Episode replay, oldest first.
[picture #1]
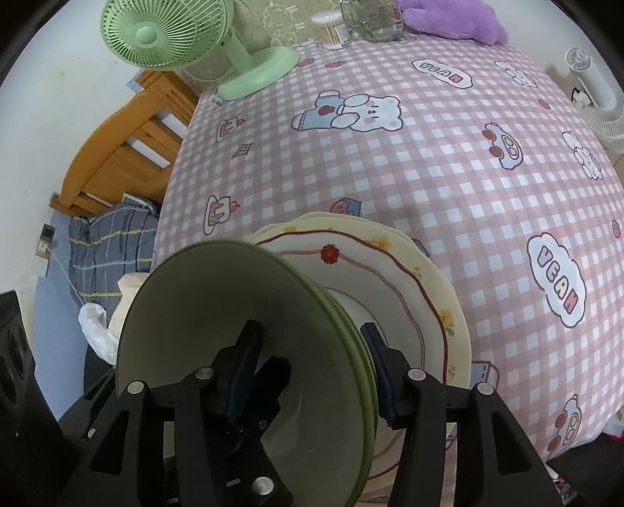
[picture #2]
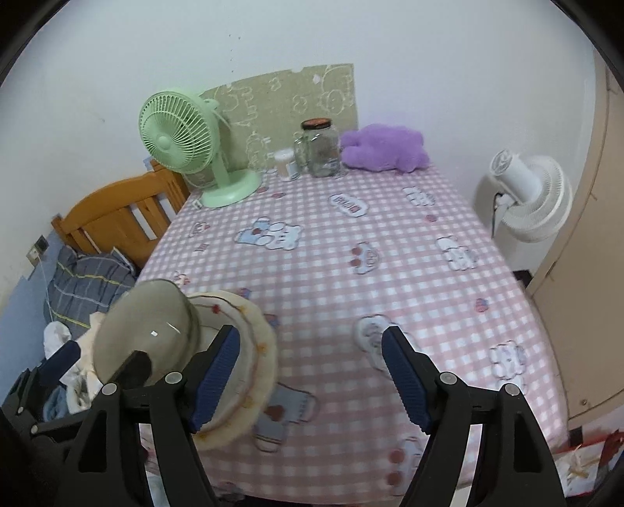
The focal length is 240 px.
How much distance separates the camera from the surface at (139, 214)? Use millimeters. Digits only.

750

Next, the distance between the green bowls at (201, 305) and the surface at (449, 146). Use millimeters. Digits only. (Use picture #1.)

253

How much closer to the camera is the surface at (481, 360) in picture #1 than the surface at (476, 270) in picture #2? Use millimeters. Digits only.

174

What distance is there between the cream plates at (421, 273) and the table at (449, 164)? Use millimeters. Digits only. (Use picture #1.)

131

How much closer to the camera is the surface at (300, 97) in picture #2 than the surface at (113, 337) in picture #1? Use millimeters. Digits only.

103

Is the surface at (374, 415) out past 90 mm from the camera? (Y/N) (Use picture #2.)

Y

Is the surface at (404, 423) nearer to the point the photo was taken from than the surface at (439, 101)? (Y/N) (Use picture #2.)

Y

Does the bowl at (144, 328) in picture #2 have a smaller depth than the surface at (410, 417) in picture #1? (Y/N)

N

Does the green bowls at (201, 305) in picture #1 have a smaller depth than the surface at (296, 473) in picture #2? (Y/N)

Y

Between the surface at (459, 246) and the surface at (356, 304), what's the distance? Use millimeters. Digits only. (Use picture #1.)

100

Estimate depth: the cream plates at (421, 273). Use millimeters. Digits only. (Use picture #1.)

135

